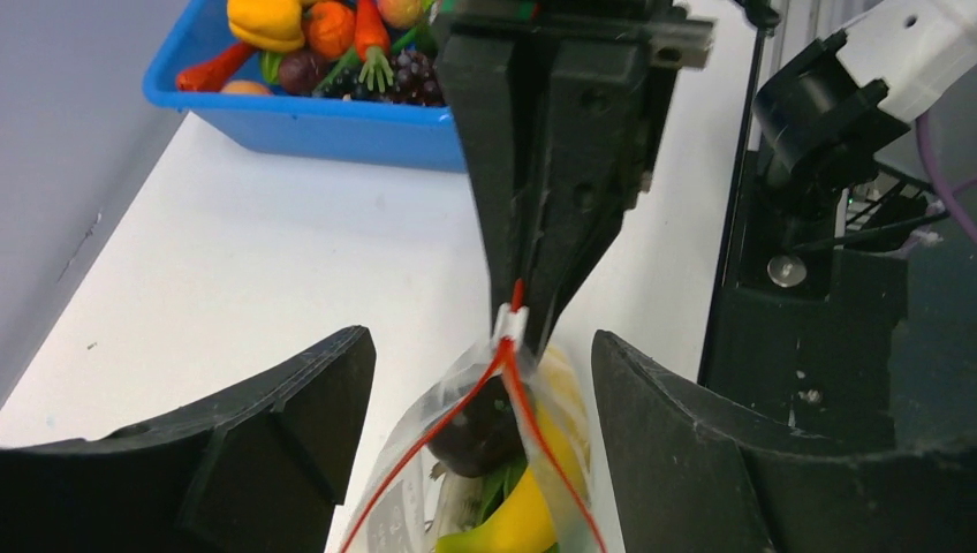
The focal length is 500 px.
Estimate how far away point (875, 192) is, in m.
0.442
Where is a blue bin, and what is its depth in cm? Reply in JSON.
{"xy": [310, 127], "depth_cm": 50.2}
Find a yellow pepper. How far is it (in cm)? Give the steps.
Pixel: (275, 31)
Endpoints: (229, 26), (301, 26)
Apparent size = 301 - 229 = 72 px
Physical size ≈ 8.0 cm
Depth = focal length · physical size / apparent size = 500 · 8.0 / 72 = 55.6 cm
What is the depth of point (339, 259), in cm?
53.4
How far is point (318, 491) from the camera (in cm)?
10.6
